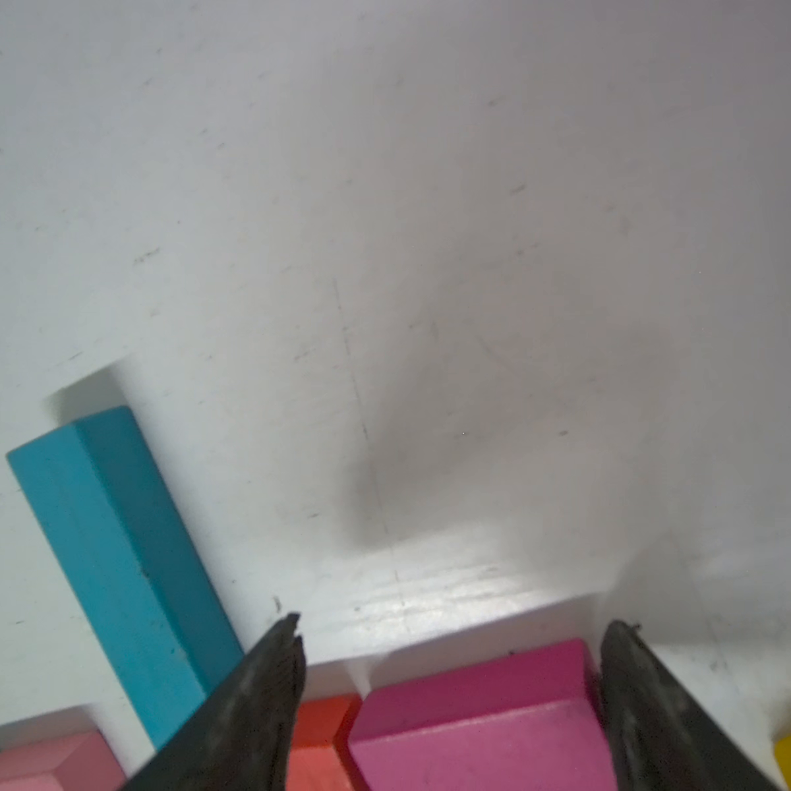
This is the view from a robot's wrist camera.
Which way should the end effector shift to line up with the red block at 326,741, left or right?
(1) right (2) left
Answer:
(2)
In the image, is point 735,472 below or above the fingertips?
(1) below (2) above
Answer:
(2)
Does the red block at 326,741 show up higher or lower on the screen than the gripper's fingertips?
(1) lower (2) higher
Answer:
(1)
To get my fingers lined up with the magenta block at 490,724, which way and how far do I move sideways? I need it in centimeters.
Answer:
Right: 1.1 centimeters
